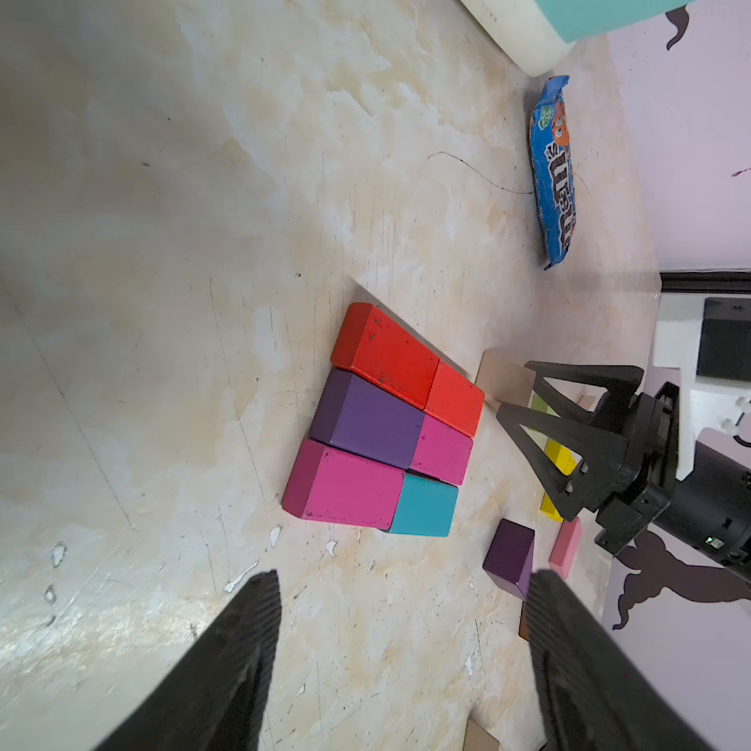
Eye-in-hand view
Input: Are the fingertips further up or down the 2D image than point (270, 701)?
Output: Up
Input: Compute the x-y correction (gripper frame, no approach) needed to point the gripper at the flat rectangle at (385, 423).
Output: 0.7 centimetres left and 2.7 centimetres down
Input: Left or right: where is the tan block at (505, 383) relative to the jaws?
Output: Right
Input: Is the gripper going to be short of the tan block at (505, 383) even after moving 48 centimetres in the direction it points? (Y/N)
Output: N
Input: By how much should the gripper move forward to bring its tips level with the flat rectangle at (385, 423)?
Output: 10.4 centimetres
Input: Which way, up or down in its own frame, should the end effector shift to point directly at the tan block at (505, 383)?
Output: Down
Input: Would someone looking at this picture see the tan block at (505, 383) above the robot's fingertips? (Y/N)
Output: Y
